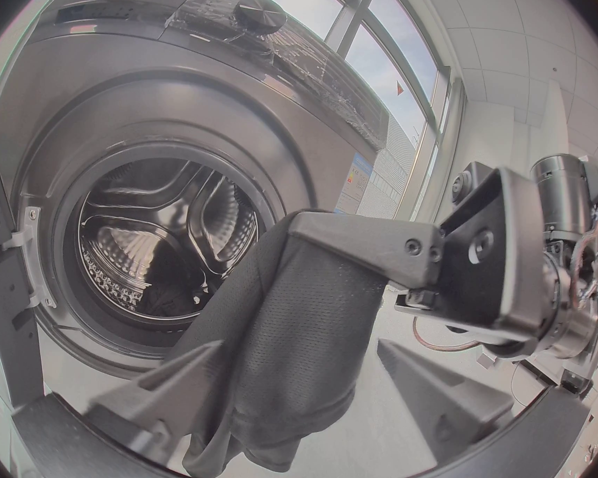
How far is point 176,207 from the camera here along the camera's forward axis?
404 mm

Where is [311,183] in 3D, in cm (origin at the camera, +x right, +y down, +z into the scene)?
(1.9, -8.3, 26.4)

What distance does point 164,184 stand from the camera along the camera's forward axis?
37.0cm

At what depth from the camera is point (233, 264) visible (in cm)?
55.5

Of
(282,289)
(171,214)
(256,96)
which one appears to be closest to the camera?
(282,289)

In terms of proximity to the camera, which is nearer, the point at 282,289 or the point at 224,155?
the point at 282,289

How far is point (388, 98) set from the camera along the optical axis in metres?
1.123

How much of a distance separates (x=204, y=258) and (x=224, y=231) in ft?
0.330

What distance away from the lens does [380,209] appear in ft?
5.038

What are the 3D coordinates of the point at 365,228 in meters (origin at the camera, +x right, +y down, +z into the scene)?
(0.030, -0.005, 0.080)

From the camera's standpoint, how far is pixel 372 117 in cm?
27.1

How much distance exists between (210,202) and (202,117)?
335 mm

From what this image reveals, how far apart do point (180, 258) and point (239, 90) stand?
460mm

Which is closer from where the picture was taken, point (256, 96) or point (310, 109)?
point (256, 96)

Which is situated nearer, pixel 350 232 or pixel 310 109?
pixel 350 232

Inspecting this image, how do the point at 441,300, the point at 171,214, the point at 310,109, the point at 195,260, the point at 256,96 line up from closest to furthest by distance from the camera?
the point at 441,300 < the point at 256,96 < the point at 310,109 < the point at 171,214 < the point at 195,260

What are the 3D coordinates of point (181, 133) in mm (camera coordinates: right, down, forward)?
(-122, -112, 154)

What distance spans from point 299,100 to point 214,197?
14.23 inches

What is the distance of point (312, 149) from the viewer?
0.240 metres

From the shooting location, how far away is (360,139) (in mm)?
280

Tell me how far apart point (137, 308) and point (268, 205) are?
45.2 cm

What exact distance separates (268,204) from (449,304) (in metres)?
0.223

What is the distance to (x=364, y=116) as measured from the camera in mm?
257
